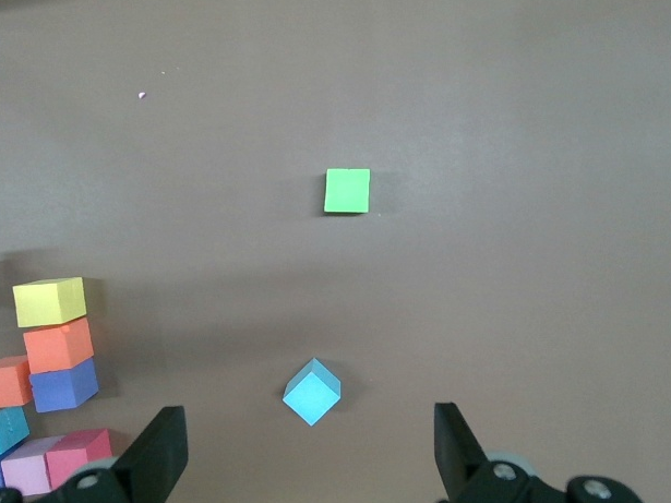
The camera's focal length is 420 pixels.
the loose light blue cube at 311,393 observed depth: 60.4 cm
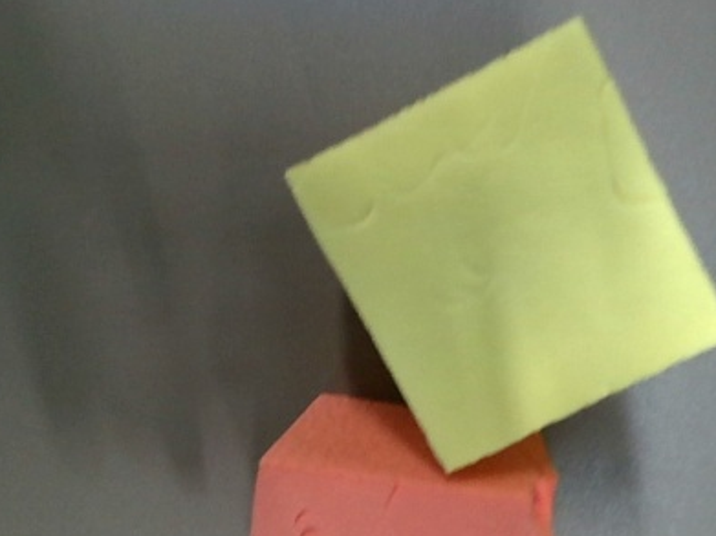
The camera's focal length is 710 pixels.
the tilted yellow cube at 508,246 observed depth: 12.3 cm
